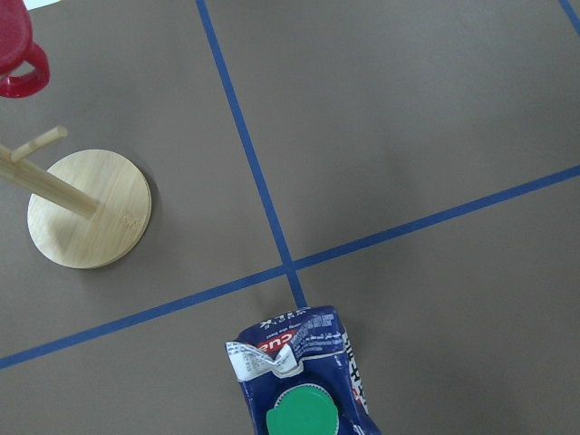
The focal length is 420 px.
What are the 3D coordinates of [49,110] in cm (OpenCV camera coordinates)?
(-27.0, -12.3, 47.2)

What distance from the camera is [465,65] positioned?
1.517 ft

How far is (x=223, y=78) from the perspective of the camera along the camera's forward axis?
0.47 m

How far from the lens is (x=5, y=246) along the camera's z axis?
43.7cm

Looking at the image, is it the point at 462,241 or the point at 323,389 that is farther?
the point at 462,241

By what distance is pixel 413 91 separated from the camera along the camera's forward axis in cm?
45.8

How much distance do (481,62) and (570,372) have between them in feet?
1.07

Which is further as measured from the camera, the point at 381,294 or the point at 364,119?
the point at 364,119

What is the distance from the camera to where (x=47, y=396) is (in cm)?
40.2

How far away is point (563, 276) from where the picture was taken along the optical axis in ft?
1.33

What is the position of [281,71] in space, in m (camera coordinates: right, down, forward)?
(-0.010, -0.166, 0.470)

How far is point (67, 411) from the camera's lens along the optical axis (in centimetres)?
39.8

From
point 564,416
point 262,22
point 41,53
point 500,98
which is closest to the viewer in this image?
point 41,53

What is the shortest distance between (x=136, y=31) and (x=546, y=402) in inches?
22.68

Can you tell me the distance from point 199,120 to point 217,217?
0.11 metres

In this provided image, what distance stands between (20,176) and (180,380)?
0.742ft

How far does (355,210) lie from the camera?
0.43m

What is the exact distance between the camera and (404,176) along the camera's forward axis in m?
0.44

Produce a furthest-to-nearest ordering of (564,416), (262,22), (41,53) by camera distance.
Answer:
(262,22)
(564,416)
(41,53)

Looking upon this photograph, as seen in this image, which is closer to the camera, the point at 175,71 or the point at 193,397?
the point at 193,397

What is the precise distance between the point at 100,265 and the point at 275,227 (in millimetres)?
179

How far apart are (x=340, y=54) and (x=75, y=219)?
0.33 metres

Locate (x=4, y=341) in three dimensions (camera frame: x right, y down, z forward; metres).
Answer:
(-0.283, 0.120, 0.415)
